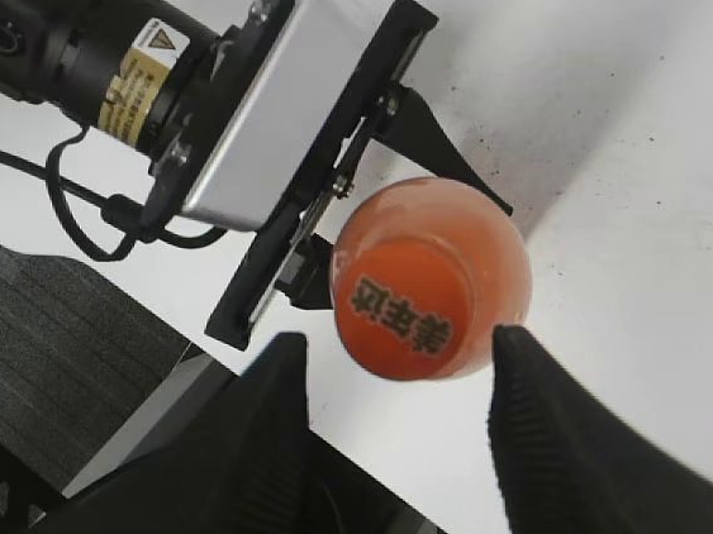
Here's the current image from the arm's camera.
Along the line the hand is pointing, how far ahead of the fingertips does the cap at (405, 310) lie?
0.8 cm
